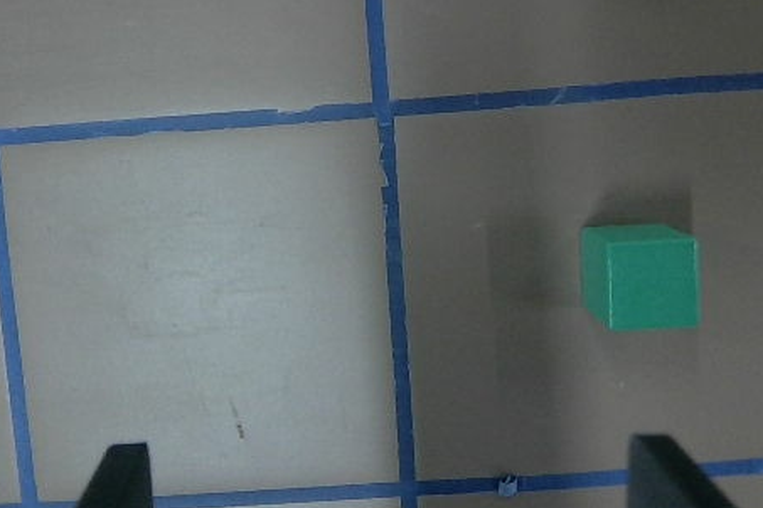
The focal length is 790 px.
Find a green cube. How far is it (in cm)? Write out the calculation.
Location: (640, 275)
Edge pixels: (580, 277), (699, 277)
Size in the image = 699 - 580 = 119 px
True size ≈ 6.7 cm
Depth = focal length × true size / size in the image = 790 × 6.7 / 119 = 44.5 cm
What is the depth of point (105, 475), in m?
0.127
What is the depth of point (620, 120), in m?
0.462
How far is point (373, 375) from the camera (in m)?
0.494
